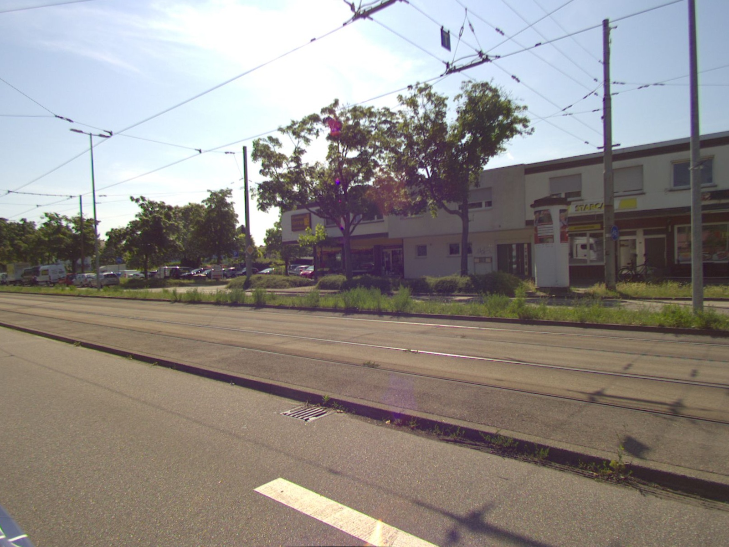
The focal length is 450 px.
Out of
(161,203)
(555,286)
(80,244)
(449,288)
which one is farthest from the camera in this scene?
(80,244)

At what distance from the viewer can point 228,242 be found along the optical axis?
47560 mm

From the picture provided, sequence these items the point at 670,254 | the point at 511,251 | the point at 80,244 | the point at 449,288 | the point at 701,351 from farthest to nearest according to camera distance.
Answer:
the point at 80,244
the point at 511,251
the point at 670,254
the point at 449,288
the point at 701,351

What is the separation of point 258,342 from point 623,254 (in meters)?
26.9

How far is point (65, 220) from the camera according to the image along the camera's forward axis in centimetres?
5839

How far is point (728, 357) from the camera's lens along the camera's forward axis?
22.2 feet

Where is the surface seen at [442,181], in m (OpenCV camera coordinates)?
(3.68, -4.28, 21.88)

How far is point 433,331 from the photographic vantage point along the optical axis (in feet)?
33.3

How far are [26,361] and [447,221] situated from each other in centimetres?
2629

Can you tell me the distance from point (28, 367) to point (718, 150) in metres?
27.8

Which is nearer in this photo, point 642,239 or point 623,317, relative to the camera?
point 623,317

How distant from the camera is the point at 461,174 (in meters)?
24.4

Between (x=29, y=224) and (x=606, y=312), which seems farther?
(x=29, y=224)

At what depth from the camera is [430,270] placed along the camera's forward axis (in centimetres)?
3416

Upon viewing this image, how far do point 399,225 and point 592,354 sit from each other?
87.6ft

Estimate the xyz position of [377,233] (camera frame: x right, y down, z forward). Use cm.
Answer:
(96, -296, 3476)

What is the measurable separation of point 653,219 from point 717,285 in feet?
21.6

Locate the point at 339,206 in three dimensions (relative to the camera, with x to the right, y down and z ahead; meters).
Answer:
(-1.54, -3.89, 26.97)

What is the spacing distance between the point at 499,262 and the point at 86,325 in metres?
25.2

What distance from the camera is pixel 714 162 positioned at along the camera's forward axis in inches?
888

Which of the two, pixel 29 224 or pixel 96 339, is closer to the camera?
pixel 96 339

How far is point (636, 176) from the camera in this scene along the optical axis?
80.2ft

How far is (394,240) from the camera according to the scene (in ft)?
119
